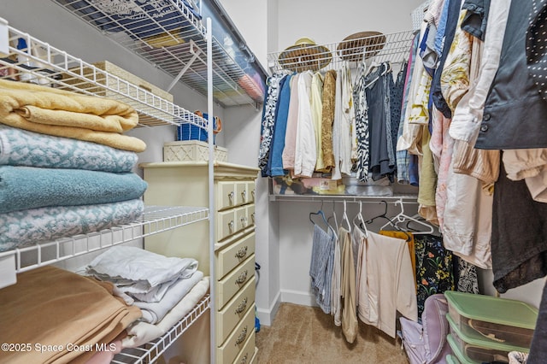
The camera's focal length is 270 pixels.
- Range to the navy garment at (x=379, y=123)? A rough figure will do.
- 1.6 meters.
- Give the true size of the navy garment at (x=379, y=123) along its longest axis. A rough figure will do.
- 0.6 meters.
- Who is nearer to the camera, the green plastic storage container at (x=492, y=318) or the closet rod at (x=344, y=198)?
- The green plastic storage container.
- What is the distance between the navy garment at (x=379, y=123) and the green plastic storage container at (x=492, y=318), measured point to point? A rough figure will do.
- 1.1 meters.
